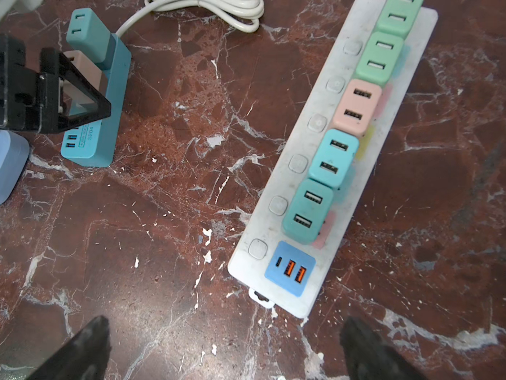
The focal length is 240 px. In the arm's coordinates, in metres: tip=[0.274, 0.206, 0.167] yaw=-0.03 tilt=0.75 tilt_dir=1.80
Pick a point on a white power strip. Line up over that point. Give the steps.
White power strip: pixel (264, 234)
Spot straight below the gripper: (252, 287)
Error right in the picture ≈ 0.012 m
Error up in the picture ≈ 0.043 m
Picture right, in the arm's axes = (cos(yaw), sin(yaw)) = (cos(-0.03), sin(-0.03)) = (1.000, -0.030)
Picture up, in the arm's axes = (-sin(yaw), cos(yaw)) = (0.030, 1.000)
Move = error right × picture right + error up × picture up = 0.012 × (1.000, -0.030) + 0.043 × (0.030, 1.000) = (0.013, 0.043) m
New position = tip + move = (0.274, 0.206) + (0.013, 0.043) = (0.287, 0.249) m
Length of the move = √(0.013² + 0.043²) = 0.045 m
Lined up to begin with (within 0.02 m)? 0.045 ≥ 0.02, so no
